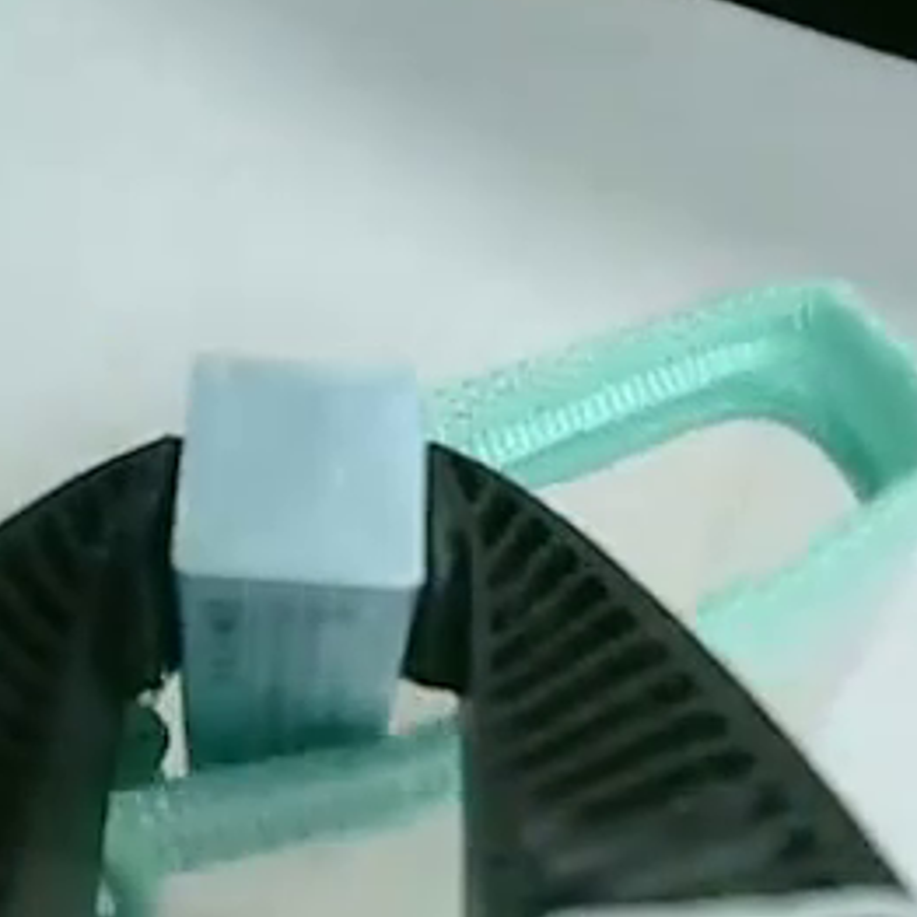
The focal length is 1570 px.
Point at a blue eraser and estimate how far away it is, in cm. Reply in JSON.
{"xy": [295, 516], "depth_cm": 12.3}
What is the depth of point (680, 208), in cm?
43.9
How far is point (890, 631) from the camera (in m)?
0.35
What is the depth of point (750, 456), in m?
0.39
